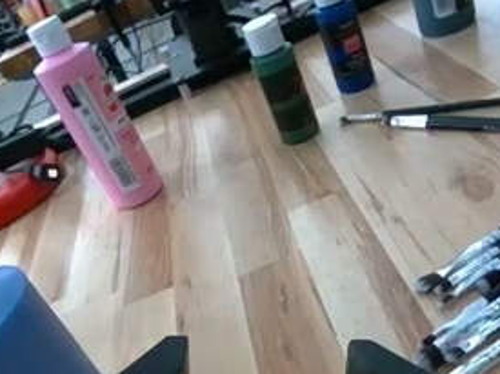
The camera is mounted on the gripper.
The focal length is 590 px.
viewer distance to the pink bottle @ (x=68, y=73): 45 centimetres
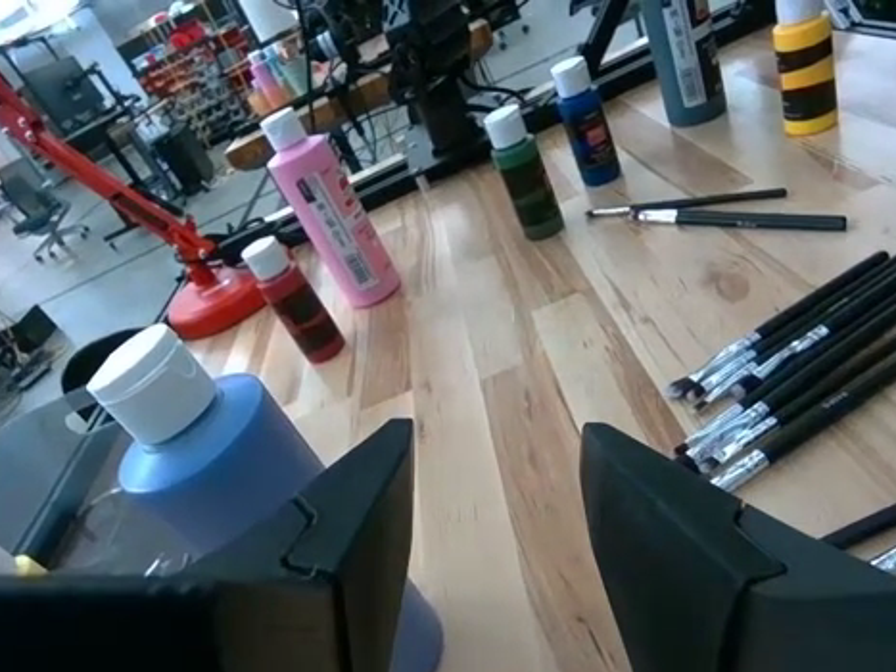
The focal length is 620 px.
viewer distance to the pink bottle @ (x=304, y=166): 46 centimetres
